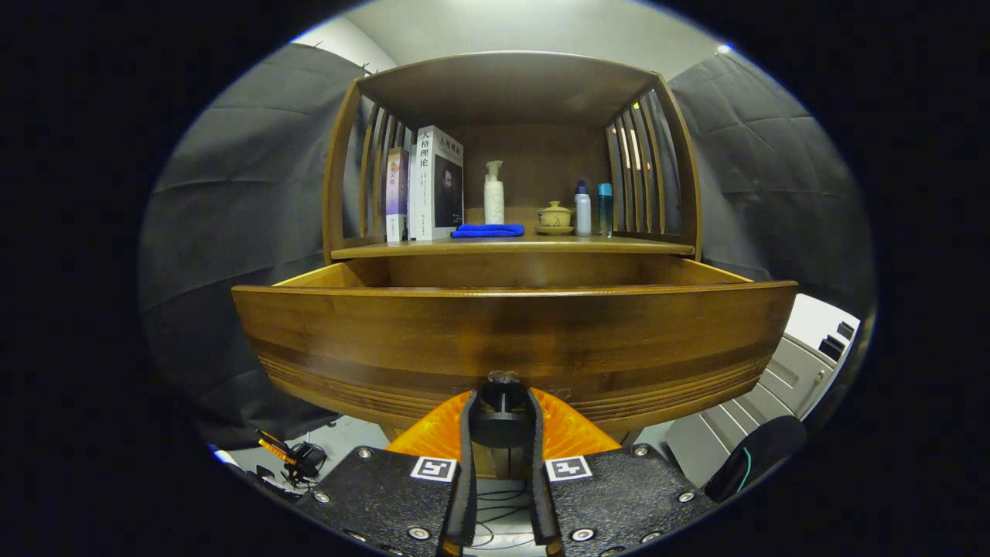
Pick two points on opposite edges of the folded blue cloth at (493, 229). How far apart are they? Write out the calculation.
Real span ≈ 14.2 cm
Endpoints: (453, 231), (524, 229)
Span in pixels = √((524 - 453)² + (231 - 229)²) = 71 px
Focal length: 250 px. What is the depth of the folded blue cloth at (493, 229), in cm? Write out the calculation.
Depth = focal length · real span / span in pixels = 250 · 14.2 / 71 = 50.0 cm
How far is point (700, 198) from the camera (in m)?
0.262
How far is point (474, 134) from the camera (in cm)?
55.7
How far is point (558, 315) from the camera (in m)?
0.144
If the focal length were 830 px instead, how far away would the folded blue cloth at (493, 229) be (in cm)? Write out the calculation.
Depth = focal length · real span / span in pixels = 830 · 14.2 / 71 = 166.0 cm
